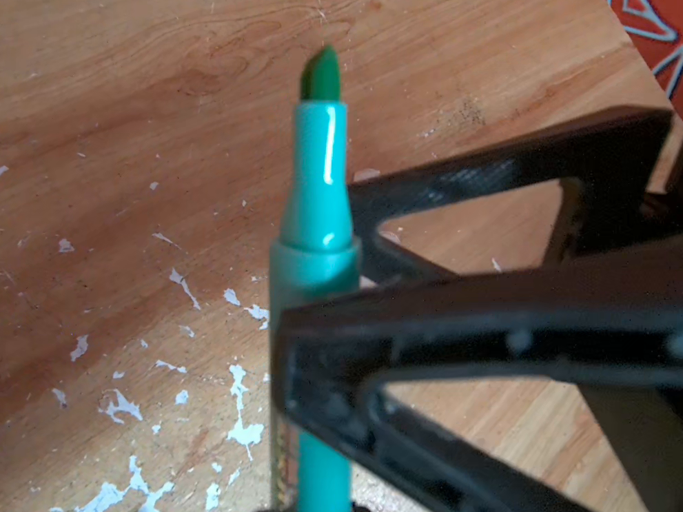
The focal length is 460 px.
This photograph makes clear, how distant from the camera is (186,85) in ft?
0.832

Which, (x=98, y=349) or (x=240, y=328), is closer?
(x=98, y=349)

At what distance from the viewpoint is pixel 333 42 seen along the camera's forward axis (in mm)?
311

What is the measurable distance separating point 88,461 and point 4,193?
118 mm

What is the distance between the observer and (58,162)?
211 millimetres

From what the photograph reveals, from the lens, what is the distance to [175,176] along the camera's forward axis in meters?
0.236

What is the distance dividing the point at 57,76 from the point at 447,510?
0.249 m

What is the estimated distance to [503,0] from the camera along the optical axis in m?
0.407

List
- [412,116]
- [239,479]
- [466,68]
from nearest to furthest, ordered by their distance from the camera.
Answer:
1. [239,479]
2. [412,116]
3. [466,68]

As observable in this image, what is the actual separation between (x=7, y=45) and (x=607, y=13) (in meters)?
0.502

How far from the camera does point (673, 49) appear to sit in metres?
0.532

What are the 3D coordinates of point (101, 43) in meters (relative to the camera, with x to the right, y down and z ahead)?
(-0.128, -0.105, 0.238)

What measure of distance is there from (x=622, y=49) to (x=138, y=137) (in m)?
0.450

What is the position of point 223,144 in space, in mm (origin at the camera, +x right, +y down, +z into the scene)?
(-66, -58, 254)

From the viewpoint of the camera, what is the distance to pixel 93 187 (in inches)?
8.48

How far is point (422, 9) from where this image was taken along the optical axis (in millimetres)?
359

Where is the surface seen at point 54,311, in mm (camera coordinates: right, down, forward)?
(-128, 23, 193)

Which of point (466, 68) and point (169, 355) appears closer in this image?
point (169, 355)

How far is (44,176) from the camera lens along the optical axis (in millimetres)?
207

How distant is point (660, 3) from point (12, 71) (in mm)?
600

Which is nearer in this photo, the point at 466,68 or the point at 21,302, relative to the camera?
the point at 21,302

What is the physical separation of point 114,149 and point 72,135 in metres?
0.020

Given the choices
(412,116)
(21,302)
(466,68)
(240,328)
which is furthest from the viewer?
(466,68)
